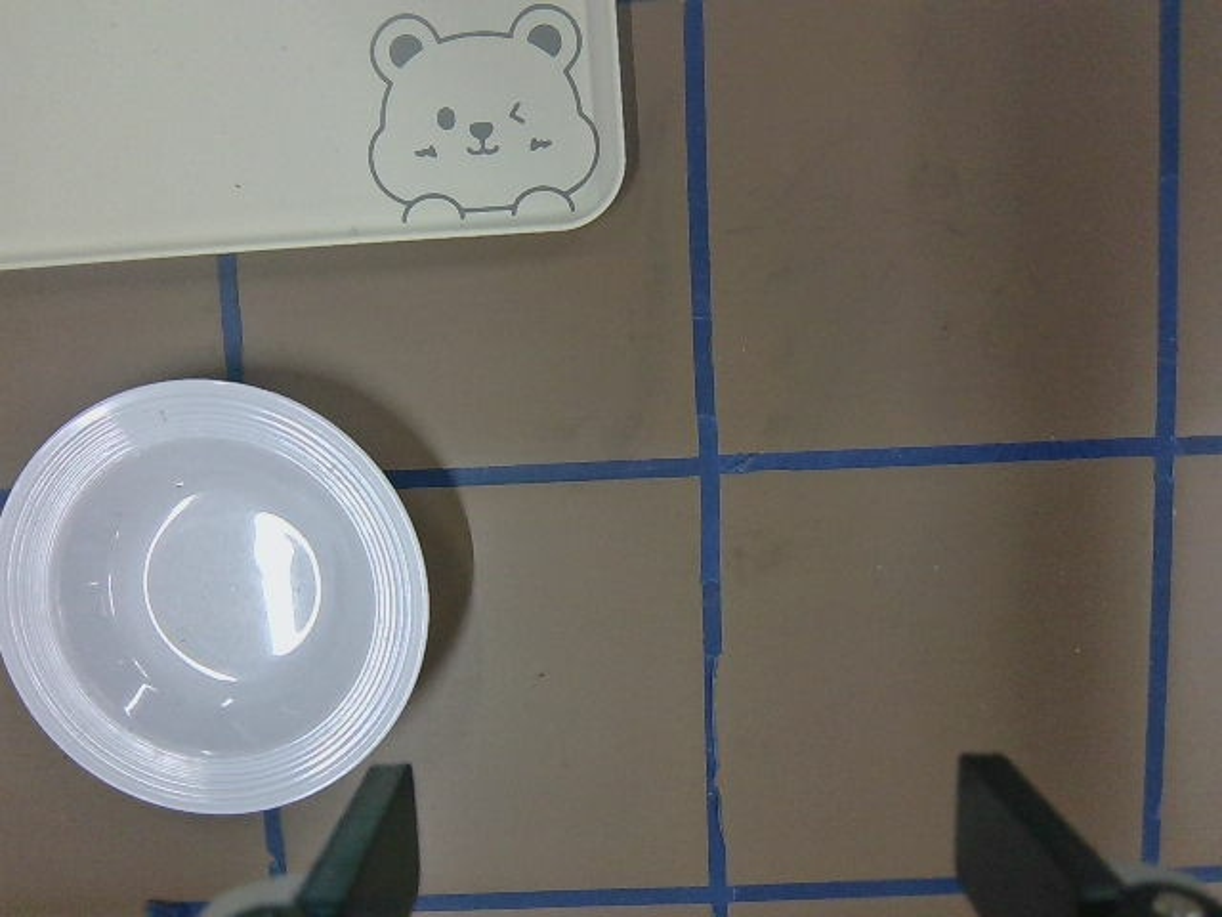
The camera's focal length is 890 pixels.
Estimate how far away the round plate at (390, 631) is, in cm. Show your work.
True size: about 22.6 cm
Opposite edges: (214, 381), (214, 814)
Size in the image = 814 - 381 = 433 px
Distance = focal length * true size / size in the image = 890 * 22.6 / 433 = 46.5 cm
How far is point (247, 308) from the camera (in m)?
0.460
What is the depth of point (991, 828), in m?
0.133
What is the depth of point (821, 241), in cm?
45.0
